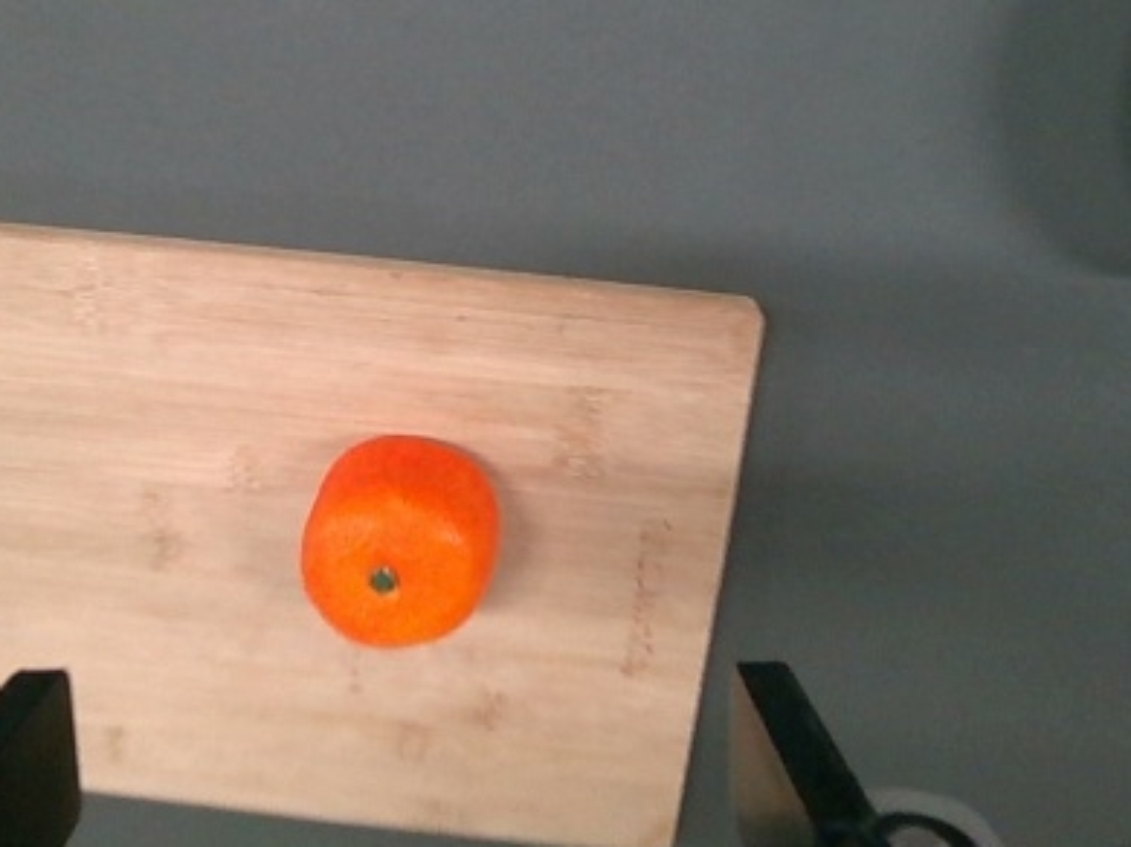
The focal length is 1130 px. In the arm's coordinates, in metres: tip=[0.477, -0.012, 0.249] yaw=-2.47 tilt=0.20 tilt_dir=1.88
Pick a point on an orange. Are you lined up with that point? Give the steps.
Orange: at (401, 535)
Where the gripper would land: (498, 304)
Error right in the picture ≈ -0.029 m
Error up in the picture ≈ -0.062 m
Picture right, in the arm's axes = (cos(yaw), sin(yaw)) = (cos(-2.47), sin(-2.47)) = (-0.783, -0.622)
Picture up, in the arm's axes = (-sin(yaw), cos(yaw)) = (0.622, -0.783)
Move = error right × picture right + error up × picture up = -0.029 × (-0.783, -0.622) + (-0.062) × (0.622, -0.783) = (-0.016, 0.067) m
Goal = tip + move = (0.477, -0.012) + (-0.016, 0.067) = (0.461, 0.055) m
Distance to move = √((-0.016)² + 0.067²) = 0.069 m
Lined up (within 0.02 m)? 0.069 ≥ 0.02, so no
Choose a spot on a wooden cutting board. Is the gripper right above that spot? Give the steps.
Wooden cutting board: at (105, 419)
Where the gripper would land: (498, 304)
Error right in the picture ≈ -0.147 m
Error up in the picture ≈ -0.045 m
Picture right, in the arm's axes = (cos(yaw), sin(yaw)) = (cos(-2.47), sin(-2.47)) = (-0.783, -0.622)
Picture up, in the arm's axes = (-sin(yaw), cos(yaw)) = (0.622, -0.783)
Move = error right × picture right + error up × picture up = -0.147 × (-0.783, -0.622) + (-0.045) × (0.622, -0.783) = (0.087, 0.127) m
Goal = tip + move = (0.477, -0.012) + (0.087, 0.127) = (0.564, 0.115) m
Distance to move = √(0.087² + 0.127²) = 0.154 m
Lined up (within 0.02 m)? 0.154 ≥ 0.02, so no
